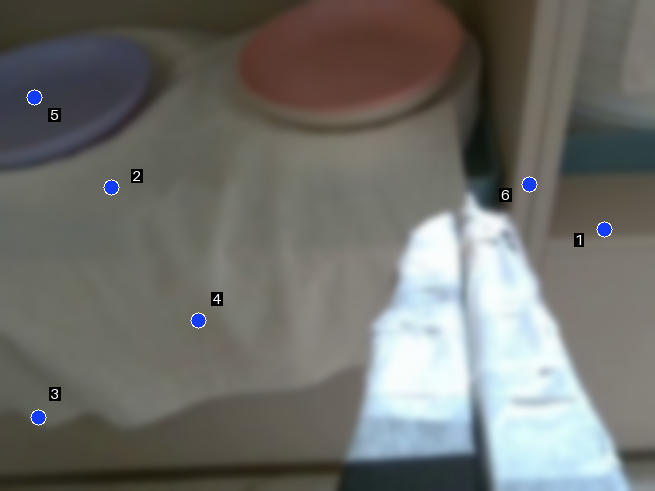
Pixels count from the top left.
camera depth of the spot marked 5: 571 mm.
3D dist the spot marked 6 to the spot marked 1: 88 mm.
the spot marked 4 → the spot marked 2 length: 127 mm.
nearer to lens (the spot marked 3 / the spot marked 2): The spot marked 2.
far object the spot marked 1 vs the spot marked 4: The spot marked 4.
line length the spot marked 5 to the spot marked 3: 309 mm.
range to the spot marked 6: 405 mm.
